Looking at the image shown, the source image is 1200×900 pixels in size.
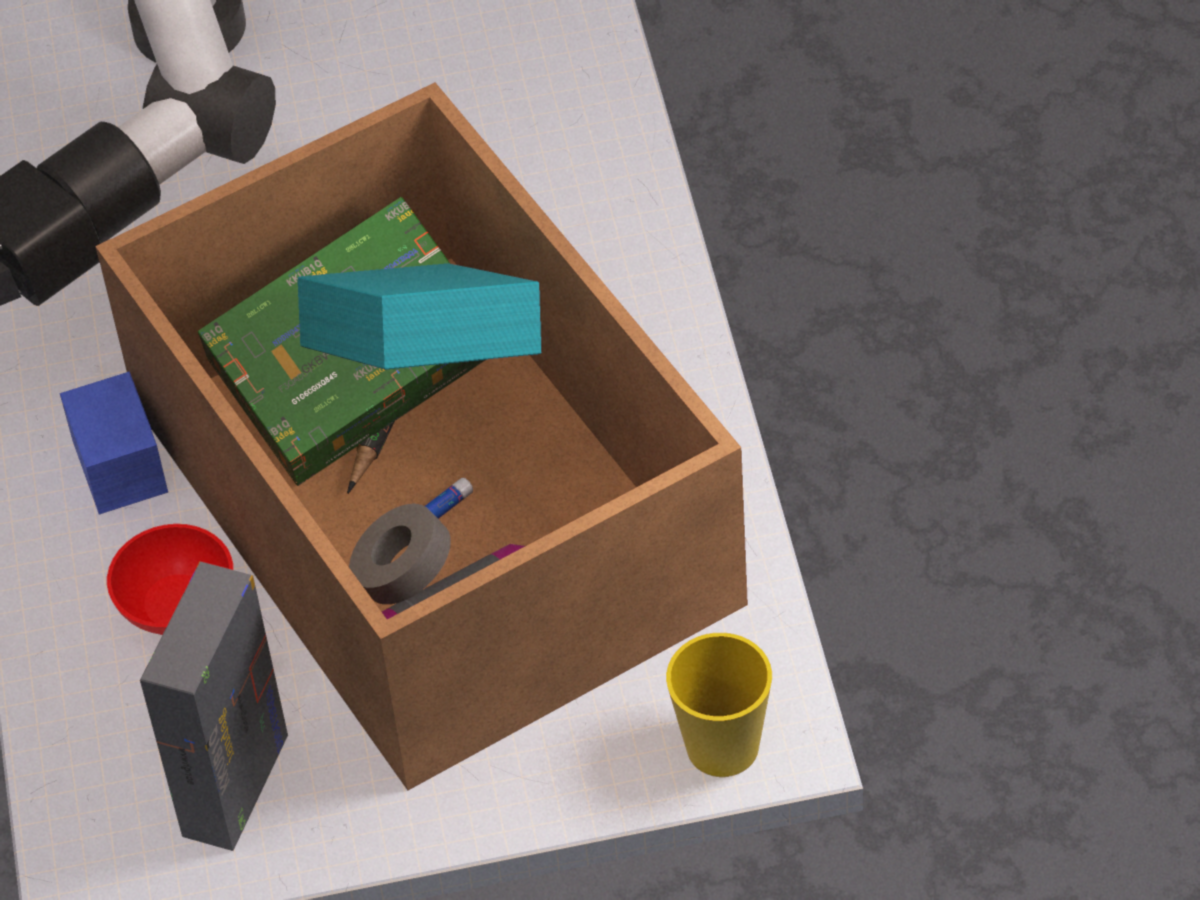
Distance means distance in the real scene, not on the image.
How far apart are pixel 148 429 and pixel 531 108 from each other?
42.0 centimetres

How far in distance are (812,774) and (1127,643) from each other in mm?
991

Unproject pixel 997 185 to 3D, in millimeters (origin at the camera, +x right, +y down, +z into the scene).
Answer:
(390, -259, 3634)

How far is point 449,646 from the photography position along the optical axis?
2283 millimetres

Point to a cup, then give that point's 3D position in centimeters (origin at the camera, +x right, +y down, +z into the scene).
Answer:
(720,700), at (7.7, 16.1, 237.6)

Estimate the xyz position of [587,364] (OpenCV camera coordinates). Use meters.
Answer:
(-0.008, -0.057, 2.475)

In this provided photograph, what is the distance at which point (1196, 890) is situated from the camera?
10.285ft

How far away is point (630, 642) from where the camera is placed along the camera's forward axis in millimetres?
2396

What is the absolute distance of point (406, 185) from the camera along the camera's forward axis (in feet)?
8.39

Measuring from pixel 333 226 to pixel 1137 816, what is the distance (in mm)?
1020

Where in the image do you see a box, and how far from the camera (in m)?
[215, 705], 2.250 m

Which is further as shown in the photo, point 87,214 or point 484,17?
point 484,17

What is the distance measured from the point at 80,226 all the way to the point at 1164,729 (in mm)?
1173

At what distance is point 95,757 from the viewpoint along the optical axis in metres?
2.40

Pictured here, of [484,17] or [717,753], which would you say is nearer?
[717,753]

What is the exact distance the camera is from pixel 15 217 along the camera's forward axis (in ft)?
8.29

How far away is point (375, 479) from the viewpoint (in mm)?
2522

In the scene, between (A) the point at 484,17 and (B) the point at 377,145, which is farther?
(A) the point at 484,17

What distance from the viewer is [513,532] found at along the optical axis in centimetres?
248.8
